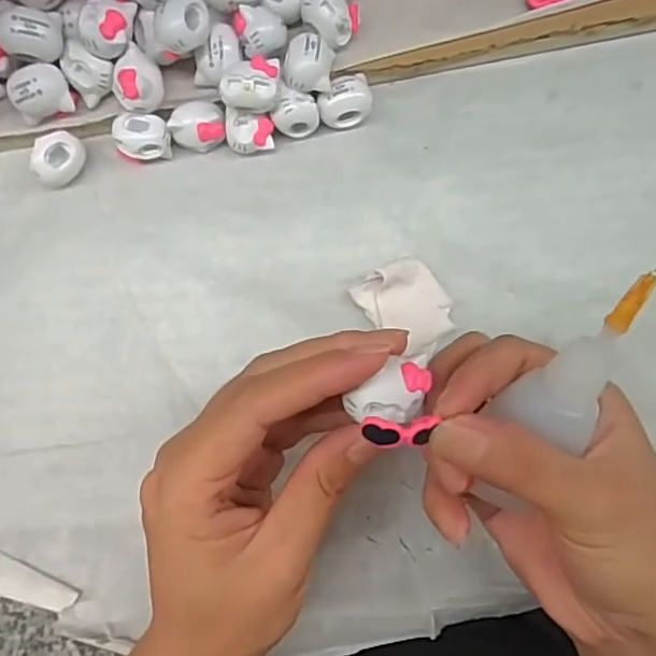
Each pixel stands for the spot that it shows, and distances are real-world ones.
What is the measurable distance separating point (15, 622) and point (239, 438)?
0.163 metres

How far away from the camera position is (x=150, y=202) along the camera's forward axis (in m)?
0.281

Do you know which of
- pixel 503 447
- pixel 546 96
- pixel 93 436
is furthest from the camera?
pixel 546 96

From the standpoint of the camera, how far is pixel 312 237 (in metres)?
0.278

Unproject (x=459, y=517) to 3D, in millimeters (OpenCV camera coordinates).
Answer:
(41, 58, 188)

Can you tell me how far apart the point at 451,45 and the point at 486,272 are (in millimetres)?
107

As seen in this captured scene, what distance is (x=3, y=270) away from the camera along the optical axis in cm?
27.6

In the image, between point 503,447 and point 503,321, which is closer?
point 503,447

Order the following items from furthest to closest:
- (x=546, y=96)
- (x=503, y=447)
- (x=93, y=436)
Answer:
(x=546, y=96) → (x=93, y=436) → (x=503, y=447)

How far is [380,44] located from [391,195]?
0.069 meters

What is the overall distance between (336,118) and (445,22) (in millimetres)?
69

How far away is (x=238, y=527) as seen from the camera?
179mm

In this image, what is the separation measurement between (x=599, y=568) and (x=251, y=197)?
0.203 metres

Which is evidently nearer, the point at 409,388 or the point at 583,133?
the point at 409,388

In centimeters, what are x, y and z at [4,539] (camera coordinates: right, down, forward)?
(-13.4, 8.8, 25.3)

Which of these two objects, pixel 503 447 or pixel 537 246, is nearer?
pixel 503 447

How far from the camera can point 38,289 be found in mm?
274

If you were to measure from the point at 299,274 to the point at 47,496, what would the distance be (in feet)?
0.470

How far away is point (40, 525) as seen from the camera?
256mm

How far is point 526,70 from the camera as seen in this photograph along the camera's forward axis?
293mm

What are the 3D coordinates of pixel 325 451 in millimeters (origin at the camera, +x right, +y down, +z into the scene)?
(-1, 37, 181)

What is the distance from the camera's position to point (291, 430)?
0.680 feet

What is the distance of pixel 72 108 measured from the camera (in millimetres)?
269
